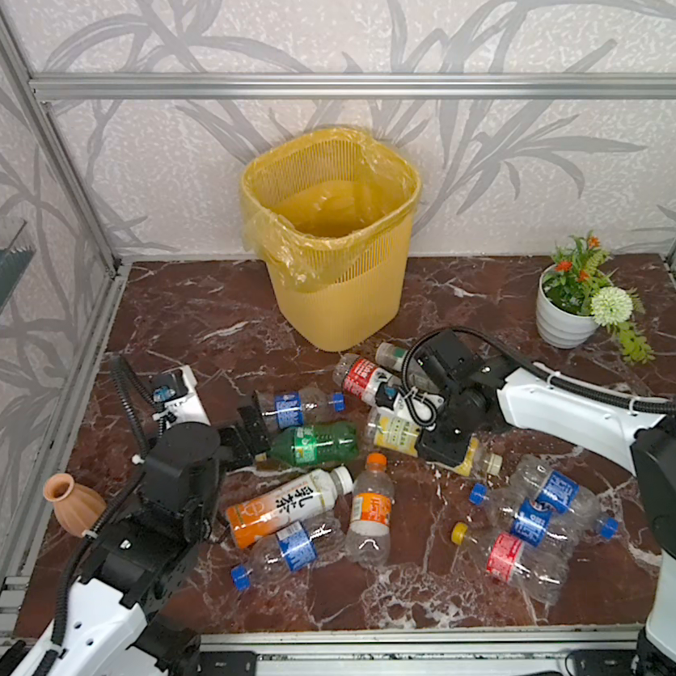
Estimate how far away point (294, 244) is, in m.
0.850
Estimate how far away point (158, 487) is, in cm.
55.8
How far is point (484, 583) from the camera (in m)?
0.829
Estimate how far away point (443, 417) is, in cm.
79.0
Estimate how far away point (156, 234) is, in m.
1.225
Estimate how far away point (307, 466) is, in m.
0.929
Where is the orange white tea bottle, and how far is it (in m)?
(250, 519), 0.834 m
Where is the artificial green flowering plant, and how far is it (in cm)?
(578, 279), 99.1 cm
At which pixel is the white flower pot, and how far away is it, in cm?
(565, 328), 102.4 cm
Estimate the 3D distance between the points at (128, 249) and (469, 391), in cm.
86.3
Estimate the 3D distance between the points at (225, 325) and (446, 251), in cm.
48.3
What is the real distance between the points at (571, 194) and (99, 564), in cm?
100.3
